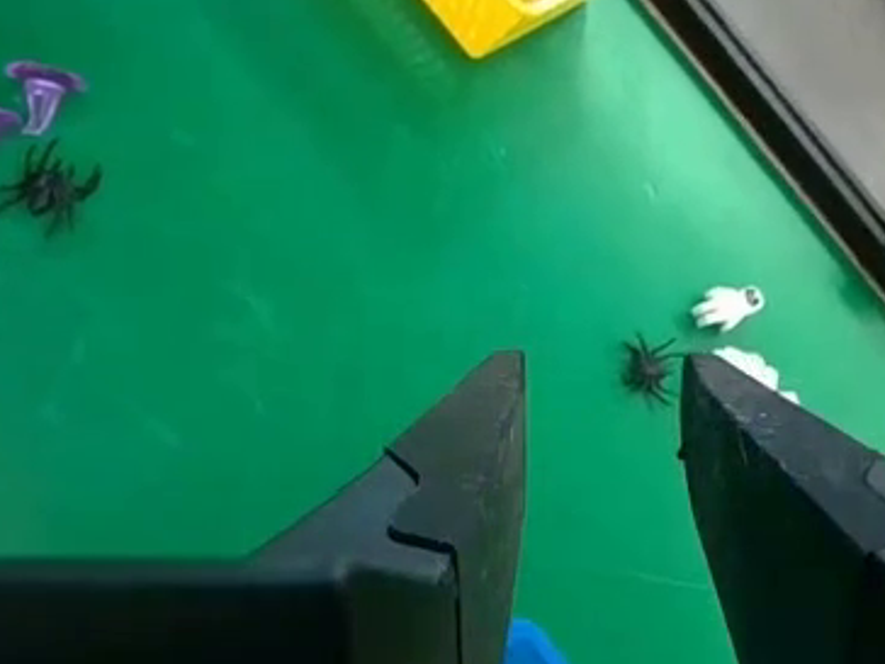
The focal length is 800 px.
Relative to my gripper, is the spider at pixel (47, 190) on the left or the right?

Left

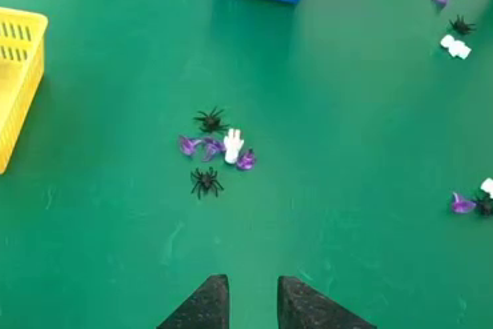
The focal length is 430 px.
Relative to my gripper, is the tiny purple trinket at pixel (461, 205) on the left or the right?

Right

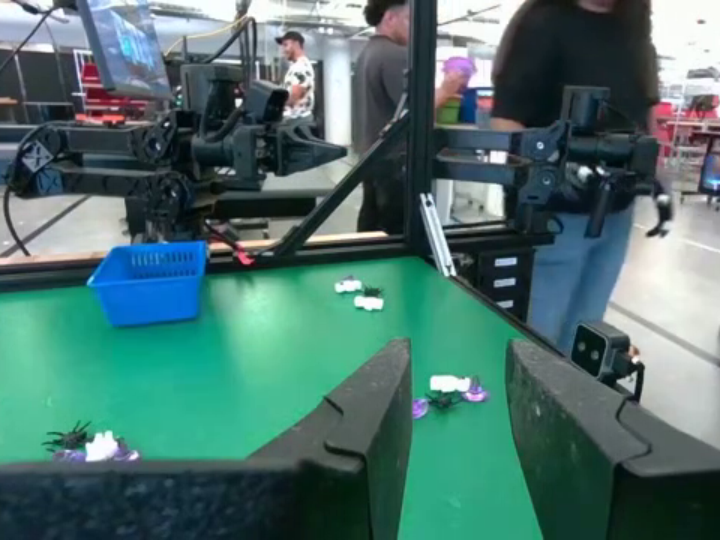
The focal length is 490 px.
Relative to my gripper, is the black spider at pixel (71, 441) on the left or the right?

Left

